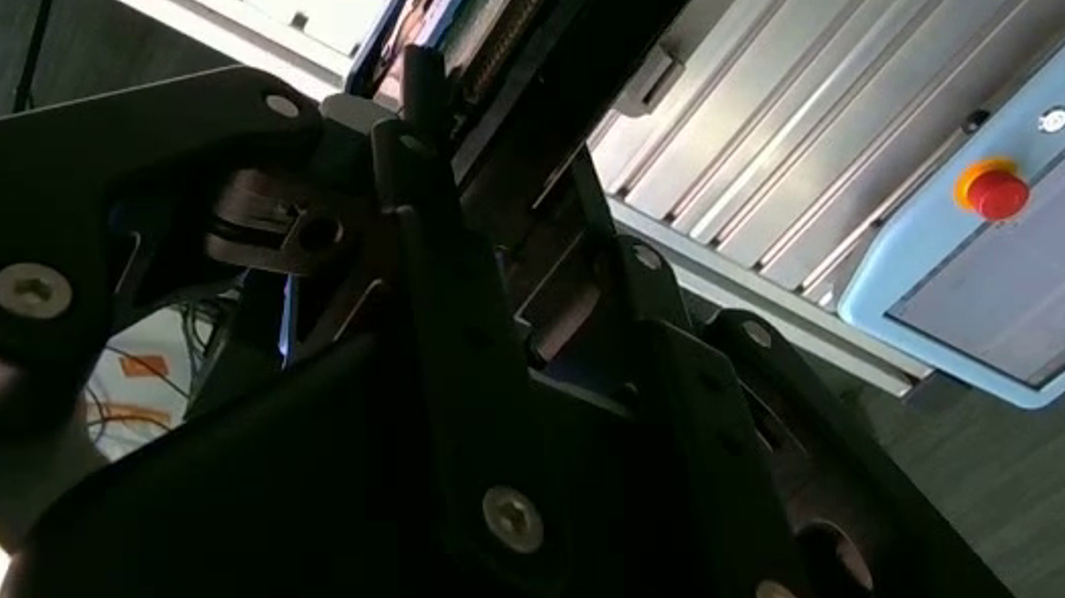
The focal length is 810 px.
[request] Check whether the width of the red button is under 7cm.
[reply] Yes
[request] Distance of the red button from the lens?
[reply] From where the picture was taken, the red button is about 46.5cm away.
